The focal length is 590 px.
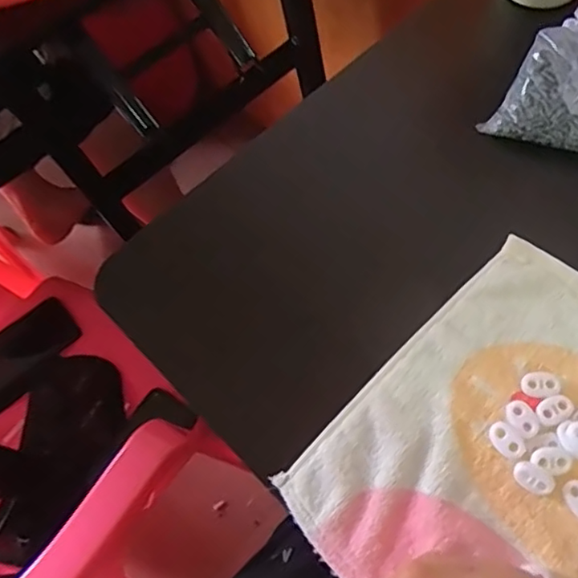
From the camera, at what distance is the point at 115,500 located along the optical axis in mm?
616

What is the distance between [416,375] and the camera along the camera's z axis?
348mm

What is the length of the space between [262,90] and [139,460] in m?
0.522

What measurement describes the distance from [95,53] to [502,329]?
2.627 ft

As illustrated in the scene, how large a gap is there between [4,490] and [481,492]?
0.741 metres

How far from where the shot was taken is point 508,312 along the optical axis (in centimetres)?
35.4

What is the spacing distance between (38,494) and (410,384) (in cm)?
67.5

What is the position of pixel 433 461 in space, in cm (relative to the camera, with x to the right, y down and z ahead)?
(8.3, 9.8, 32.3)

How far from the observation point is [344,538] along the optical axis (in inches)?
12.47

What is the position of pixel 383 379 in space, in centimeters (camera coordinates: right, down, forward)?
(5.9, 5.5, 35.2)

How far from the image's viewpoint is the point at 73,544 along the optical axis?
2.005 feet

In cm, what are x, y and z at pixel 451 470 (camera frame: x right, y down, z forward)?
(9.2, 10.2, 31.9)

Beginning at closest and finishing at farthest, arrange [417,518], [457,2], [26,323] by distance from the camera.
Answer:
[417,518] < [457,2] < [26,323]

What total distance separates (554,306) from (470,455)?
4.29 inches

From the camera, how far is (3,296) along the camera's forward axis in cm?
95.7

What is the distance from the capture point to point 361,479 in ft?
1.072

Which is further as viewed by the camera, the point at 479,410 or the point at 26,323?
the point at 26,323

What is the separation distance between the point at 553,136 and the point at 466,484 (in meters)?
0.250

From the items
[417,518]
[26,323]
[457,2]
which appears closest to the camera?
[417,518]

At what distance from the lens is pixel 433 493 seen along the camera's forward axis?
31.5 cm

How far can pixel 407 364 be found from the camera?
35.2cm

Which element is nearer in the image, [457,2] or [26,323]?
[457,2]
